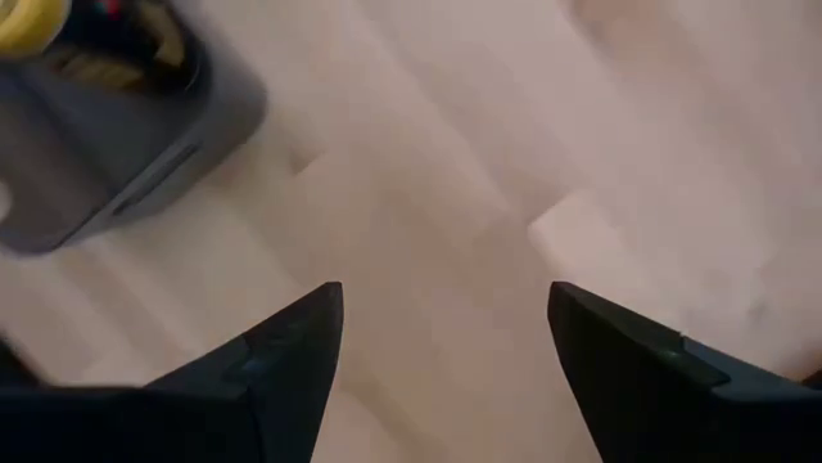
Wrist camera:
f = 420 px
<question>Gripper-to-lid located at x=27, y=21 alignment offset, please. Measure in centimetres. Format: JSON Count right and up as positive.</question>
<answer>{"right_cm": -14.6, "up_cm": 7.3}</answer>
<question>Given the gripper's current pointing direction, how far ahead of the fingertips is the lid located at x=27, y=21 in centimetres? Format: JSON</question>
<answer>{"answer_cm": 6.8}</answer>
